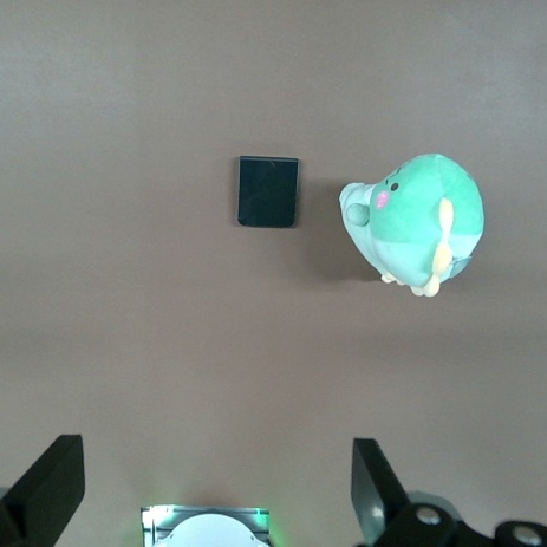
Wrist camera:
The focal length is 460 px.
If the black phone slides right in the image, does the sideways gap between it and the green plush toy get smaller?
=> yes
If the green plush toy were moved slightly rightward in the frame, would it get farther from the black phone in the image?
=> yes
